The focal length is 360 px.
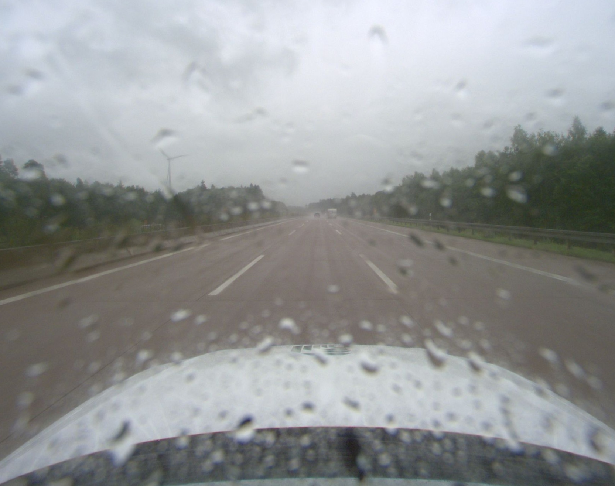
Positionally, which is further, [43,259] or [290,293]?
[43,259]

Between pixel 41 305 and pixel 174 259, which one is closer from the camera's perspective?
pixel 41 305

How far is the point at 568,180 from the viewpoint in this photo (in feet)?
110

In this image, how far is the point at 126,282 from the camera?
8.24 metres

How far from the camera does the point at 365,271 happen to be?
9.10 m

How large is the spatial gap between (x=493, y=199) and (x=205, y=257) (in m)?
48.7

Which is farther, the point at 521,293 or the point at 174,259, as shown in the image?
the point at 174,259

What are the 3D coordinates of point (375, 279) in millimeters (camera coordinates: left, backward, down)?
(-1488, -7934, 759)

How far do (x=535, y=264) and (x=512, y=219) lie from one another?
3818cm

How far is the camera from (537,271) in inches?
340

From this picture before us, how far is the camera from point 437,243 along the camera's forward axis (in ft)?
52.4

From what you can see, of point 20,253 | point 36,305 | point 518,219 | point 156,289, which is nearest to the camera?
point 36,305

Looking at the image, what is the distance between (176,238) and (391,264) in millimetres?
11176

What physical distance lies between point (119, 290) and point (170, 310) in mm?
2104

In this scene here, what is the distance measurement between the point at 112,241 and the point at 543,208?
43.1 metres

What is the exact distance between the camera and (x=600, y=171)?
1266 inches

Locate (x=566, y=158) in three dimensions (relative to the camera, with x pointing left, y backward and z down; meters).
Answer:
(-27.20, -36.39, -8.77)

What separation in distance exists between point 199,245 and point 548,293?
14194mm

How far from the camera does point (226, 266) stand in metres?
10.2

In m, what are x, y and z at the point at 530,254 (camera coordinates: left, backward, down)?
(-7.25, -11.59, 0.36)

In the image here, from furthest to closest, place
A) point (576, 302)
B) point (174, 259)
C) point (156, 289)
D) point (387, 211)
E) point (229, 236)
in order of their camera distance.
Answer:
1. point (387, 211)
2. point (229, 236)
3. point (174, 259)
4. point (156, 289)
5. point (576, 302)

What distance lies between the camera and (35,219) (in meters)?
9.94

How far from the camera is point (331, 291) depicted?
6.90 m
